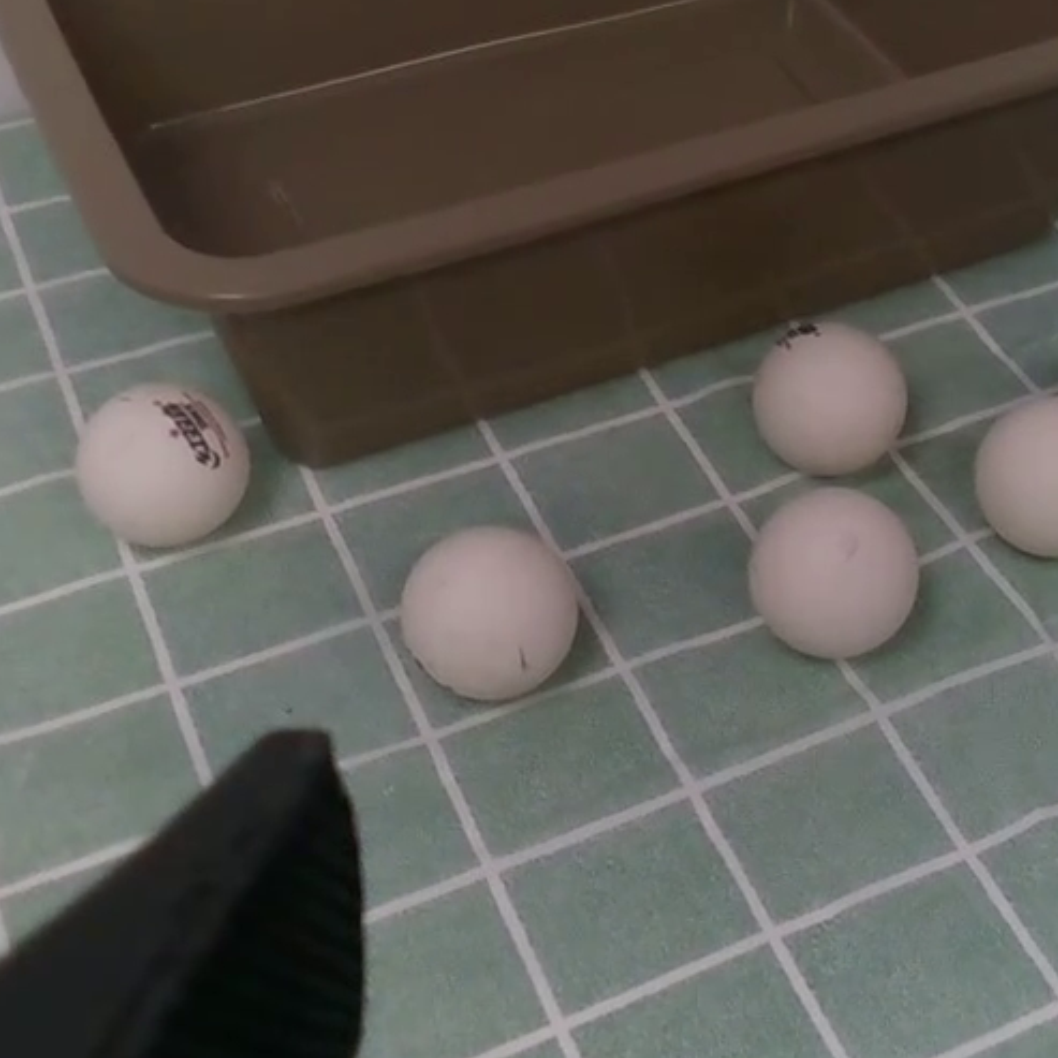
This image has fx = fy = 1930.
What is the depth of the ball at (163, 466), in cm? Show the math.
True size ≈ 4.0 cm
Opposite edges: (76, 466), (247, 466)
Size in the image = 247 - 76 = 171 px
Depth = focal length * true size / size in the image = 1930 * 4.0 / 171 = 45.1 cm
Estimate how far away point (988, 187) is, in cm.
54.2
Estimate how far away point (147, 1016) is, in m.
0.083
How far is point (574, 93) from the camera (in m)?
0.635
